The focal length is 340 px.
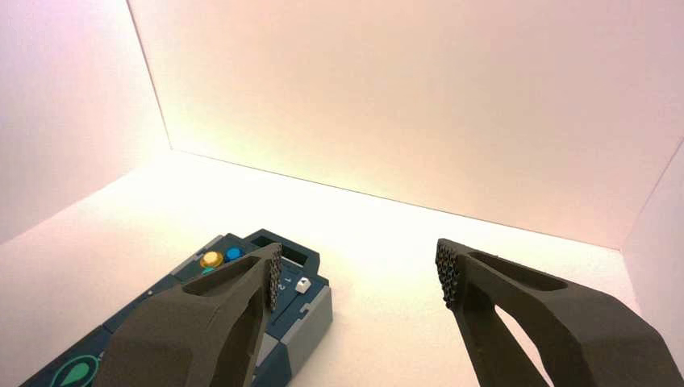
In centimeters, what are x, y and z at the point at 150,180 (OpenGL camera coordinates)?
(-48.3, 3.7, -87.2)

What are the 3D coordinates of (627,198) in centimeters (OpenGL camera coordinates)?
(48.6, -0.7, -57.3)

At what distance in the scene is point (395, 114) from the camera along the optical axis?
2.173 feet

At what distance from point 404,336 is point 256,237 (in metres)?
0.269

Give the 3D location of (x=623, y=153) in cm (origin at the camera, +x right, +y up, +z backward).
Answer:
(45.2, 6.5, -54.0)

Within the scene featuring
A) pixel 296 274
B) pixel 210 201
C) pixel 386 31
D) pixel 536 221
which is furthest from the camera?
pixel 210 201

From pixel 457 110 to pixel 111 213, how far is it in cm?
75.8

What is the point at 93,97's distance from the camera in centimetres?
77.0

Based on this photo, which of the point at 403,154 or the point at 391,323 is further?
the point at 403,154

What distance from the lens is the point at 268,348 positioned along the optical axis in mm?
385

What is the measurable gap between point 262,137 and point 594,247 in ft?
2.401

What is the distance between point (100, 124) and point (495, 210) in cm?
90.5

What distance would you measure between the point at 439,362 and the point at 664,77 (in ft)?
1.645

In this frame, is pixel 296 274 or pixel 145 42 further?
pixel 145 42

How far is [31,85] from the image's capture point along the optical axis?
660 millimetres

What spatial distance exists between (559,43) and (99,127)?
0.941m

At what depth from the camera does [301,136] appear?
784 millimetres

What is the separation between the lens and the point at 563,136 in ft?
1.845

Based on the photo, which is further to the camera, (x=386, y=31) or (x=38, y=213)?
(x=38, y=213)

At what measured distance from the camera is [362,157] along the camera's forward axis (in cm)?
74.6

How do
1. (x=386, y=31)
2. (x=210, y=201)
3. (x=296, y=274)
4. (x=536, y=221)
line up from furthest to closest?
(x=210, y=201)
(x=536, y=221)
(x=386, y=31)
(x=296, y=274)

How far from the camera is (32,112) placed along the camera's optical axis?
2.205ft

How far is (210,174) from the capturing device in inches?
35.06
